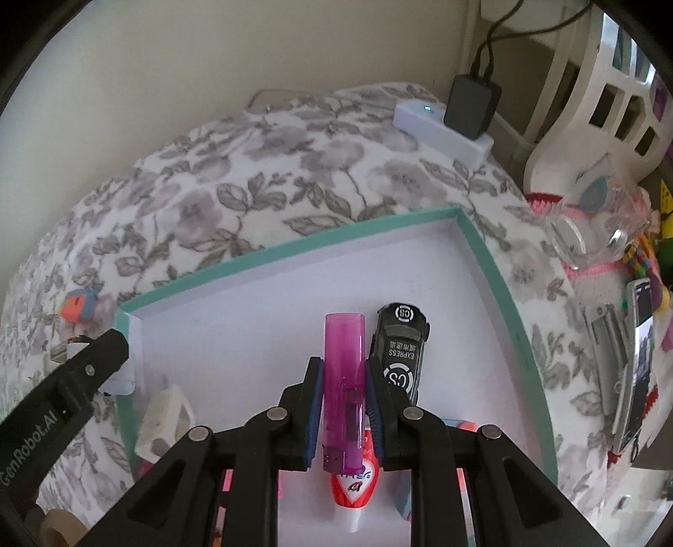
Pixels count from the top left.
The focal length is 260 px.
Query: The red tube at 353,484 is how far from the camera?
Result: 11.6 centimeters
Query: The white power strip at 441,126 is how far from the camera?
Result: 21.7 centimeters
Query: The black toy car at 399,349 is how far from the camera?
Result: 13.7 centimeters
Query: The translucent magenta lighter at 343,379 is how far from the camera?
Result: 10.9 centimeters
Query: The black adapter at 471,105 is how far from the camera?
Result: 17.4 centimeters
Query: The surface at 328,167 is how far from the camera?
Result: 23.3 centimeters
